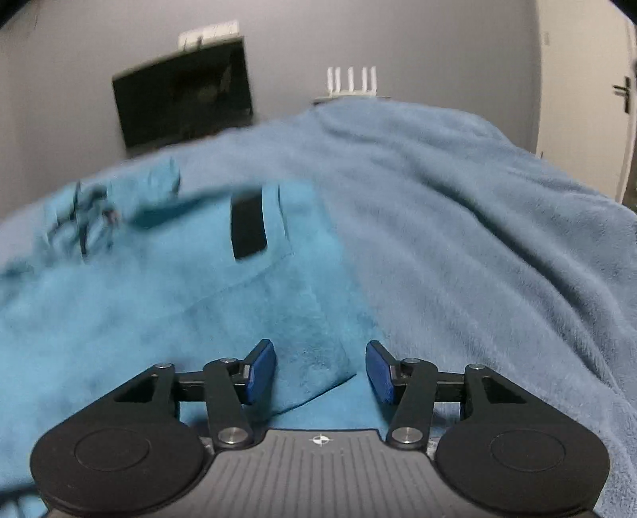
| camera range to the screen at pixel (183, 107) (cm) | 130 |
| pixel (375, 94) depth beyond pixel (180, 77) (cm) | 30 |
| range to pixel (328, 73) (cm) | 146 |
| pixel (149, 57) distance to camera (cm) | 120 |
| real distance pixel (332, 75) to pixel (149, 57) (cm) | 117 |
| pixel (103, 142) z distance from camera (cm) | 142 |
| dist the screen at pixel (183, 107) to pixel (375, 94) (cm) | 110 |
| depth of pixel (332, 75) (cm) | 147 |
